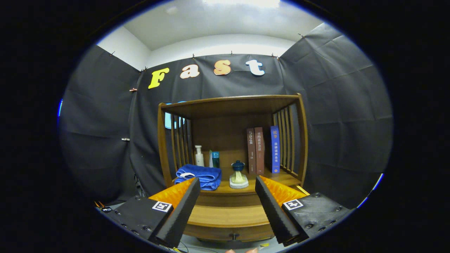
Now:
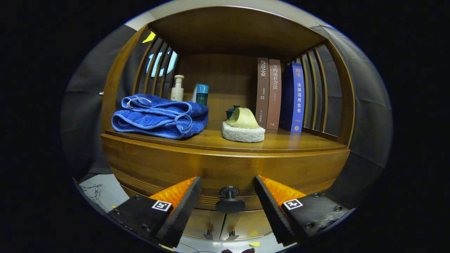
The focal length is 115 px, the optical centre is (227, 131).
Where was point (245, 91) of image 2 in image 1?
[243, 145]
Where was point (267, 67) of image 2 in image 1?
[253, 135]
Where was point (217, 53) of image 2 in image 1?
[218, 117]
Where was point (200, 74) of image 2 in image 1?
[210, 136]
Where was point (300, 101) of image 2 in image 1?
[276, 154]
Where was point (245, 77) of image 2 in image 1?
[242, 134]
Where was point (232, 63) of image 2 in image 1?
[230, 124]
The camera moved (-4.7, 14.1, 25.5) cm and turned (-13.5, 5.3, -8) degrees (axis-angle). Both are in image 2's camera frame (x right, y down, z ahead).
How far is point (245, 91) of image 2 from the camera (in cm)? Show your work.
Match in image 1: (243, 145)
Lens distortion: too large to triangulate
Depth by eye ≈ 47.1 cm
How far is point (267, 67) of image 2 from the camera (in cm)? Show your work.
Match in image 1: (253, 135)
Lens distortion: too large to triangulate
Depth by eye ≈ 28.9 cm
